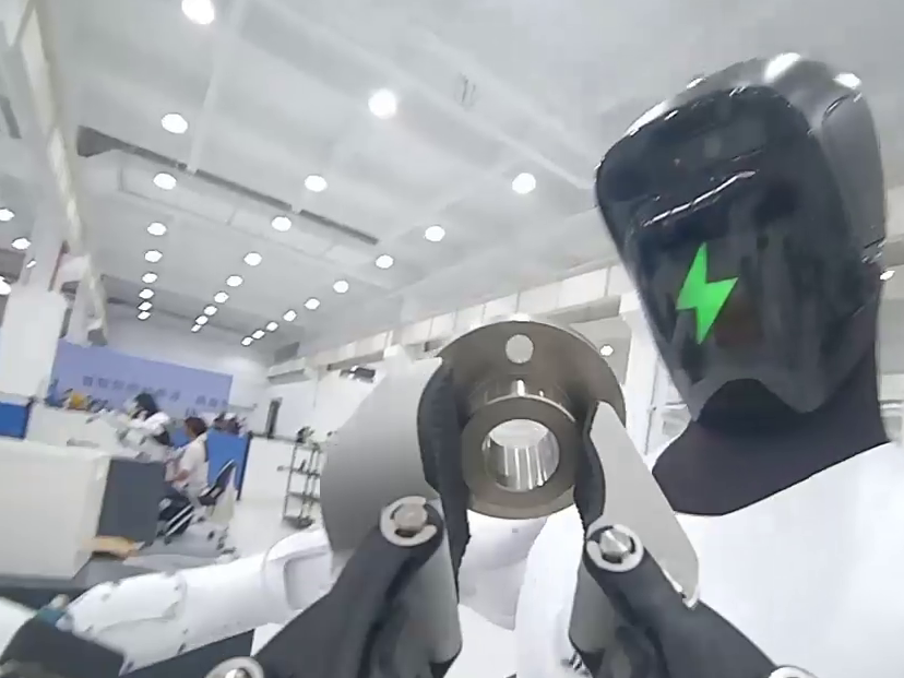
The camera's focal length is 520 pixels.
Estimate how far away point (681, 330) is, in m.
0.35
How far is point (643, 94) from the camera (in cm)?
538.4
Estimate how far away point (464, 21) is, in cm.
486.7
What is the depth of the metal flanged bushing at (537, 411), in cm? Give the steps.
Physical span ≈ 5.1 cm
Edge pixels: (522, 320), (555, 510)
Span in the image = sqrt((555 - 522)^2 + (510 - 320)^2) = 193 px
Depth = focal length * physical span / span in the image = 520 * 5.1 / 193 = 13.7 cm
